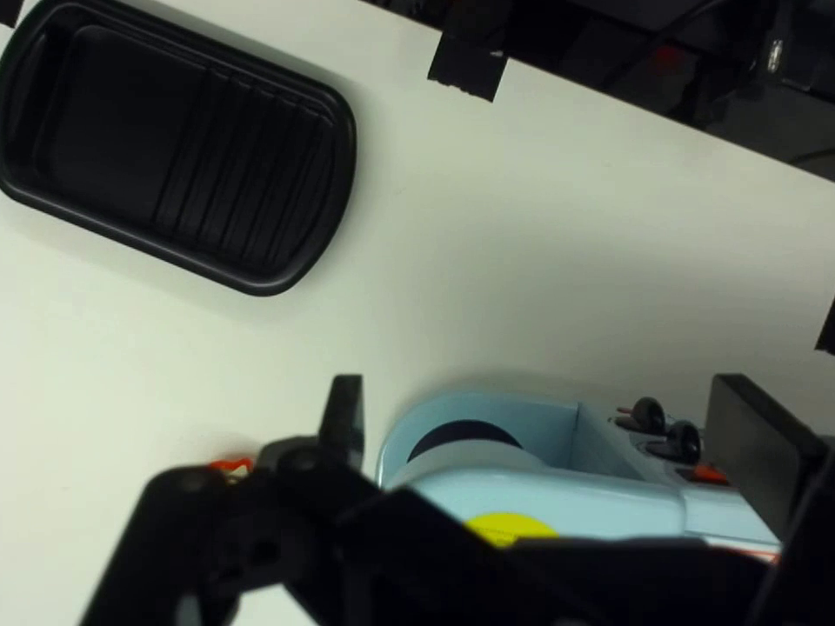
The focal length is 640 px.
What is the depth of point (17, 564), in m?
0.501
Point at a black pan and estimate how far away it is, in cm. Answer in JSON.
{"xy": [171, 143], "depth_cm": 47.0}
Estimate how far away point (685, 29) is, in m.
0.435
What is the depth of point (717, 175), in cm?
45.7
